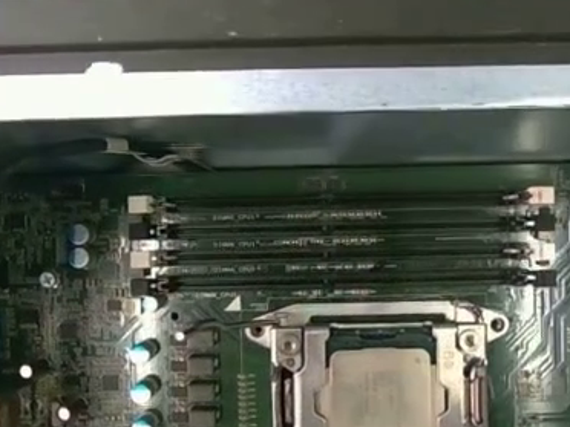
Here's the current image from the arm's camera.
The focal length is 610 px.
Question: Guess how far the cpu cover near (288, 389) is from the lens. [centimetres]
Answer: 23.2

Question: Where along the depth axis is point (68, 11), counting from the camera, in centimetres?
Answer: 9.1

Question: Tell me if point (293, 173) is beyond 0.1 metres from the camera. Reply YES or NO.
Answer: YES.

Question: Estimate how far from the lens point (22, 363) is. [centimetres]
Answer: 23.8

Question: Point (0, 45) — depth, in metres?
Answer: 0.091

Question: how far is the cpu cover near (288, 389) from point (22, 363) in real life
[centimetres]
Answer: 10.6

